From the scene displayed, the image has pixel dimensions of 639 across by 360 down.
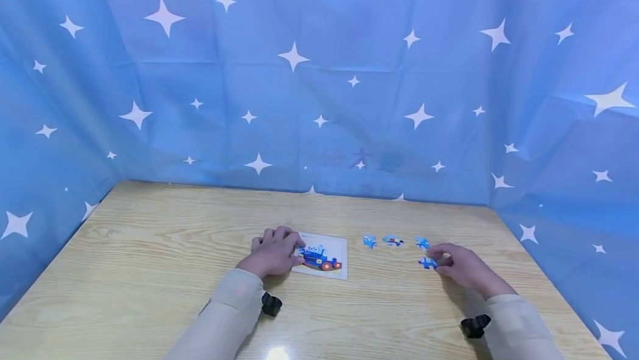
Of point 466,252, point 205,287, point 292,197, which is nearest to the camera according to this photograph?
point 205,287

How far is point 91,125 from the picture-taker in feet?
1.747

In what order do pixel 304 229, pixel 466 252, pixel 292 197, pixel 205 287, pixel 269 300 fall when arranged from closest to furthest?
pixel 269 300 < pixel 205 287 < pixel 466 252 < pixel 304 229 < pixel 292 197

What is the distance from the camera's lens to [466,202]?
808mm

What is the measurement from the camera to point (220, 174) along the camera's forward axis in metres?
0.694

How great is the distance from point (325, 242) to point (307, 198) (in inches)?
5.97

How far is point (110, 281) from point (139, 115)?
345 millimetres

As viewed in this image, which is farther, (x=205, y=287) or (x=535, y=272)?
(x=535, y=272)

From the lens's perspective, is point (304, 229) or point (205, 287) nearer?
point (205, 287)

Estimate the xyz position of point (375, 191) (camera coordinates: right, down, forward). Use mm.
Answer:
(147, 35, 775)

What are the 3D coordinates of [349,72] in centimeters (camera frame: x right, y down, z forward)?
(5.8, -23.7, 57.5)

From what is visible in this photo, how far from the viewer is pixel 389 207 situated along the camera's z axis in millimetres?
770

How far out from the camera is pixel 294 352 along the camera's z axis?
1.470ft

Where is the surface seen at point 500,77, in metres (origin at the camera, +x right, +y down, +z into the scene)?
(0.336, -0.212, 0.568)

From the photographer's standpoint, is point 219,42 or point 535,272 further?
point 535,272

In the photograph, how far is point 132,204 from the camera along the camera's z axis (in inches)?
24.90

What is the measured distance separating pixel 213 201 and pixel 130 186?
8.50 inches

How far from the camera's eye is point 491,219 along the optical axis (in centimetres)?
78.0

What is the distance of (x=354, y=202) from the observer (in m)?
0.761

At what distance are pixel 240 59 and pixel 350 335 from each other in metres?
0.590

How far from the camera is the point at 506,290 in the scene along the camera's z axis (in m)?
0.497

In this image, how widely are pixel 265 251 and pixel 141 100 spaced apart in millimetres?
399

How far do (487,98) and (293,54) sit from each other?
16.37 inches
